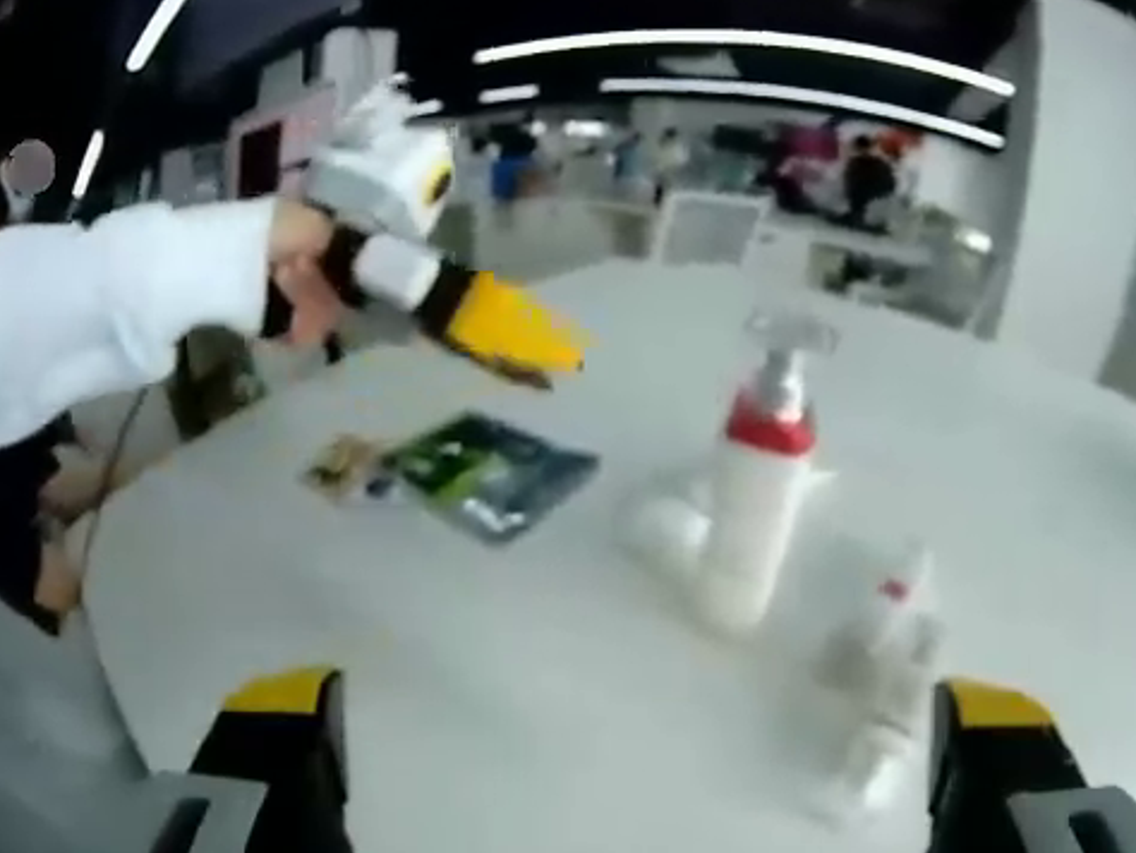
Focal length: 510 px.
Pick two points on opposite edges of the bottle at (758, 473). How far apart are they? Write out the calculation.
True span ≈ 4.0 cm
Endpoints: (716, 465), (805, 483)
Span in pixels = √((805 - 716)² + (483 - 465)²) = 91 px
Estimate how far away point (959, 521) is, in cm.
35.6
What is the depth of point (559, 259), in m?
2.627
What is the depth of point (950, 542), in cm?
33.3
